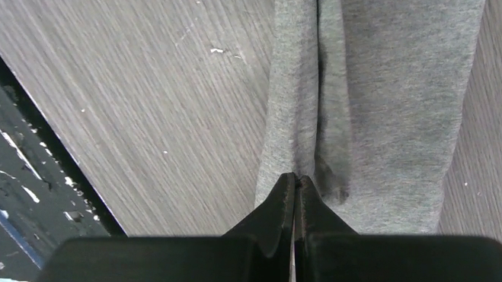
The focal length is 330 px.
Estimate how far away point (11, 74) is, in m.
0.188
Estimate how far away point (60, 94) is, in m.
0.192
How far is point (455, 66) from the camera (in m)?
0.175
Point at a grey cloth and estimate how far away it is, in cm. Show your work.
Pixel: (378, 12)
Endpoints: (269, 79), (462, 96)
Span in pixels = sqrt((462 - 269)^2 + (96 - 79)^2) = 194 px
Physical span: about 10.6 cm
Depth = focal length * physical span / span in pixels = 330 * 10.6 / 194 = 18.0 cm
